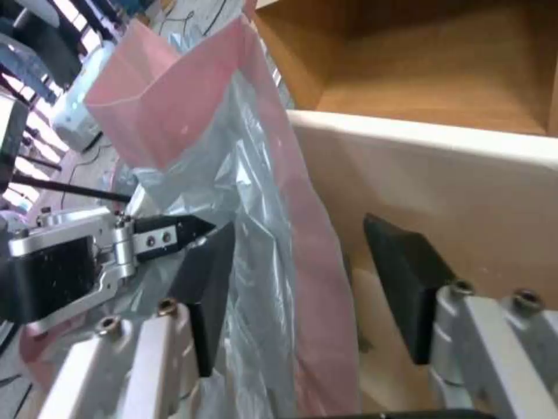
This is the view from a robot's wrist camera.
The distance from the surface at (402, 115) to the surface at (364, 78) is 12.2 cm.
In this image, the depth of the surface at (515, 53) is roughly 41.2 cm.
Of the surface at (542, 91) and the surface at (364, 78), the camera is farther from the surface at (364, 78).
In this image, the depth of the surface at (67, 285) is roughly 14.4 cm.
